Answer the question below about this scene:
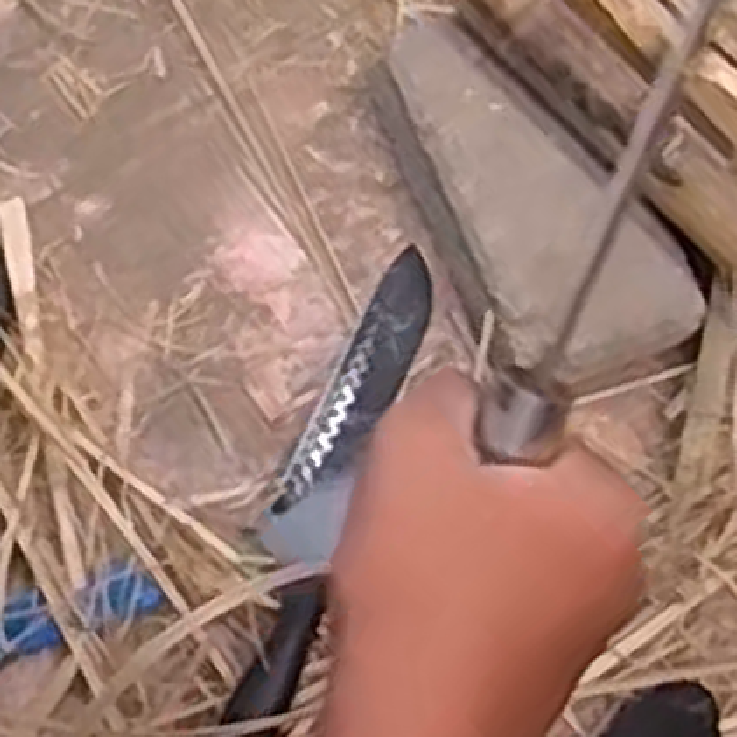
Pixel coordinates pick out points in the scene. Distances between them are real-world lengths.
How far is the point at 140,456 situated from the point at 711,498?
0.964 ft

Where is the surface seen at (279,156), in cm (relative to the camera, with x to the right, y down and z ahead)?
(-5.1, -12.0, 78.7)

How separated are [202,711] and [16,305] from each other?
0.739ft

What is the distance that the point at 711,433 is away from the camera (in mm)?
719

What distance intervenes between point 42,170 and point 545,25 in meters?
0.289

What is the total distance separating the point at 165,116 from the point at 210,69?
0.130 feet

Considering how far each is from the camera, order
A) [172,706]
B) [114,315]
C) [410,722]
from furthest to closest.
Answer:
[114,315] > [172,706] > [410,722]

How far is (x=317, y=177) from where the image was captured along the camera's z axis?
784 mm

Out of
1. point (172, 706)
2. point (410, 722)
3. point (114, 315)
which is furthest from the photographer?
point (114, 315)

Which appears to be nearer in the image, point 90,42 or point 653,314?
point 653,314

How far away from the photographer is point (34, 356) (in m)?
0.715

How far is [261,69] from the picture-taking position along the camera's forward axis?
0.799 m

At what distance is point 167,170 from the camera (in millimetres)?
780

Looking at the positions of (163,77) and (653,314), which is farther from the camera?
(163,77)

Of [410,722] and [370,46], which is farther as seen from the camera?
[370,46]

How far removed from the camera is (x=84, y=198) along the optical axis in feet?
2.533

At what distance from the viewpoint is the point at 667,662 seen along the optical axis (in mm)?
704

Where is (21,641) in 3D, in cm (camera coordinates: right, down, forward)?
(-16.9, 13.3, 68.6)

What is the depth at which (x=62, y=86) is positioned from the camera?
2.568 feet

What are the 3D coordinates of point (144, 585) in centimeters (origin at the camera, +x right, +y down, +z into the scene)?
(-11.1, 10.6, 69.3)

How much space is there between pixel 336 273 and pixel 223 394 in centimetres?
9.2

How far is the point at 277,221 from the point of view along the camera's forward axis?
776 mm

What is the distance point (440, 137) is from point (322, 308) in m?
0.113
